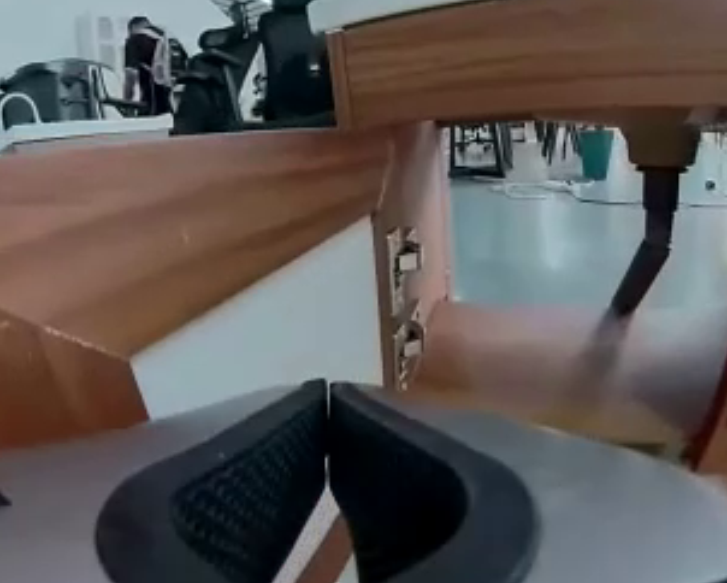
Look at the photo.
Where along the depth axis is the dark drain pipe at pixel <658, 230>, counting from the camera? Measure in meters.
The distance between the lens and the dark drain pipe at pixel <658, 230> is 0.37 m.

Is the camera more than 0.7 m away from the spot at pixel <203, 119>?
yep

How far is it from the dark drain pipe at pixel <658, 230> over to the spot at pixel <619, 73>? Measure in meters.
Taking depth into account, the dark drain pipe at pixel <658, 230> and the spot at pixel <619, 73> are 0.27 m apart.

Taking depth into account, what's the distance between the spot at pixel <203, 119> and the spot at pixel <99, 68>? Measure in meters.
The vector from the spot at pixel <203, 119> to the spot at pixel <99, 68> has a length of 1.33 m.

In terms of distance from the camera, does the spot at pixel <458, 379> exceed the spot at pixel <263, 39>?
nope

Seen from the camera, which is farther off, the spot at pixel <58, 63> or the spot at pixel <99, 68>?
Of the spot at pixel <58, 63> and the spot at pixel <99, 68>, the one with the larger depth is the spot at pixel <99, 68>.

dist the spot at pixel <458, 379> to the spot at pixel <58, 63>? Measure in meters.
The segment joining the spot at pixel <458, 379> and the spot at pixel <58, 63> has a length of 2.59 m.

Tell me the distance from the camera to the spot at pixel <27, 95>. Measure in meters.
The spot at pixel <27, 95> sits 1.42 m from the camera.

